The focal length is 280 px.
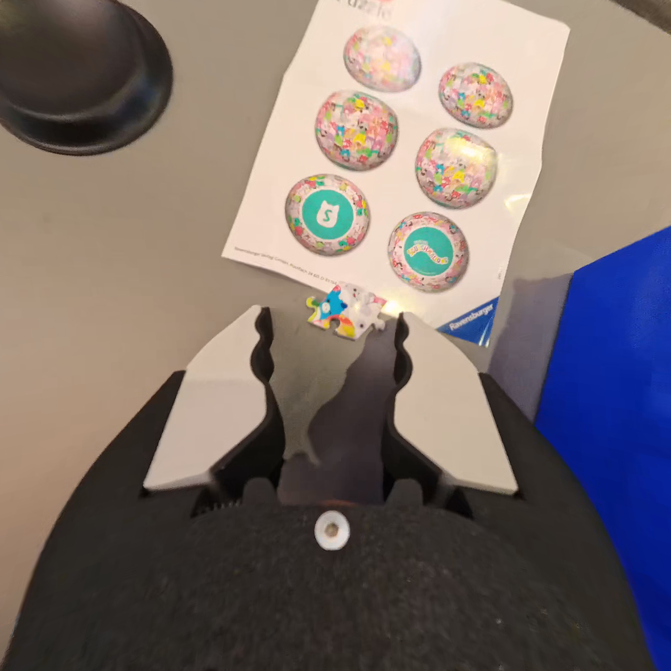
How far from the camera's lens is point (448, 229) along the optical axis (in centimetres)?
15.7

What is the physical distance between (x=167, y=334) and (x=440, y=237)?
0.151m

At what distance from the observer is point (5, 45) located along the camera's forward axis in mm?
131

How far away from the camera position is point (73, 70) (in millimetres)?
133

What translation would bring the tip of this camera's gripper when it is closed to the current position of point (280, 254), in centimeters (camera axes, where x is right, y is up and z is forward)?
(-2.8, 3.2, 0.4)

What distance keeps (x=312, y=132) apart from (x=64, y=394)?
7.13 inches

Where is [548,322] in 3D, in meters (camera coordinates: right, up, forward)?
(0.118, 0.007, 0.156)

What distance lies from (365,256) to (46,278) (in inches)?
6.17

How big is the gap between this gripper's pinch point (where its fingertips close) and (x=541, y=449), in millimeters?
98

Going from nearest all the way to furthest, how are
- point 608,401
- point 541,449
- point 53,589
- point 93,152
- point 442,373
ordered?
point 53,589, point 541,449, point 442,373, point 608,401, point 93,152

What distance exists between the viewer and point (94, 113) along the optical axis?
13.4cm

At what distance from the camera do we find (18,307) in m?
0.133

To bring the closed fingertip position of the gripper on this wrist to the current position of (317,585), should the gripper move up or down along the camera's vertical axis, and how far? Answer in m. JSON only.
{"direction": "down", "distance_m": 0.049}

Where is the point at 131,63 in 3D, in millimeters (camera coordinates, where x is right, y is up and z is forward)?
(-99, 132, 136)

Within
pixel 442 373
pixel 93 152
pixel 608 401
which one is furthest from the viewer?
pixel 93 152

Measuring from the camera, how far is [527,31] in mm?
173

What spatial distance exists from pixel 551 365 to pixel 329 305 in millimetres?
123

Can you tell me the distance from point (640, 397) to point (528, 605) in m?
0.103

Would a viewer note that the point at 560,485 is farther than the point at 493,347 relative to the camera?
No

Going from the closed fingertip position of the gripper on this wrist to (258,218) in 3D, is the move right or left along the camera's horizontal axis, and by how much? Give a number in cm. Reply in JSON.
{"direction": "left", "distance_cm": 4.0}

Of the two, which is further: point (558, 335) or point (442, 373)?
point (558, 335)

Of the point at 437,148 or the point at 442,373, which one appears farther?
the point at 437,148

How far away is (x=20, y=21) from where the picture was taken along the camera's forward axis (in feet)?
0.435

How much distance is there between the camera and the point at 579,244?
0.163 m

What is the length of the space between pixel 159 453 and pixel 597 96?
0.288m

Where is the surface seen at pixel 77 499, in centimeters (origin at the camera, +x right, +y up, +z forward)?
(-5.2, -3.3, 5.6)

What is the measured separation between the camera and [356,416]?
142mm
